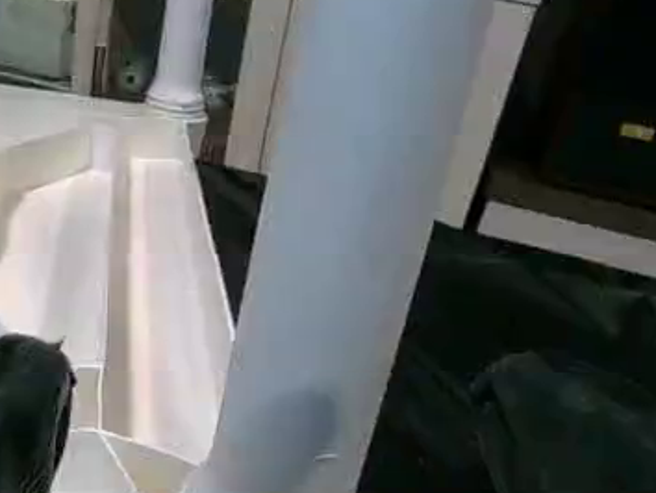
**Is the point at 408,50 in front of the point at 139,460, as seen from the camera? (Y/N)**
Y

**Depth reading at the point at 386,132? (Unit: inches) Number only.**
6.2

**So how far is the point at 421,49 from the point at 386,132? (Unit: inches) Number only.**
0.7

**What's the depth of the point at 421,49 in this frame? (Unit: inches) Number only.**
6.0

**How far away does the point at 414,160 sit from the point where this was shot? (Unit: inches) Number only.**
6.4

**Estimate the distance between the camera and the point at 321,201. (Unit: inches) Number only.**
6.4

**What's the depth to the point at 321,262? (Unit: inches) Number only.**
6.5

